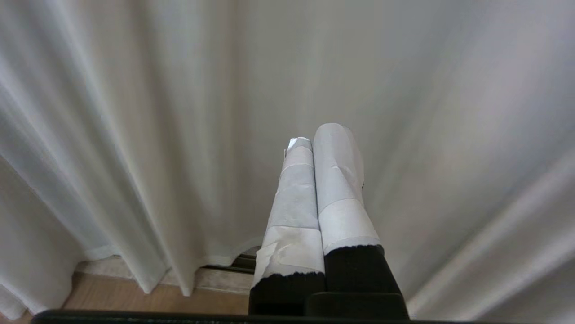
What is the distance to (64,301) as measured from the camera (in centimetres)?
91.4

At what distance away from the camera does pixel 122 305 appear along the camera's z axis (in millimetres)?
901

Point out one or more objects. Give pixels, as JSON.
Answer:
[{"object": "floor", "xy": [148, 301]}]
